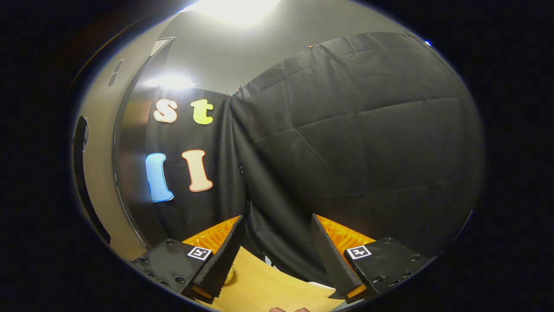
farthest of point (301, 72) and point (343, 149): point (301, 72)
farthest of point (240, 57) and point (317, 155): point (240, 57)
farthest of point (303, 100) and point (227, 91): point (227, 91)
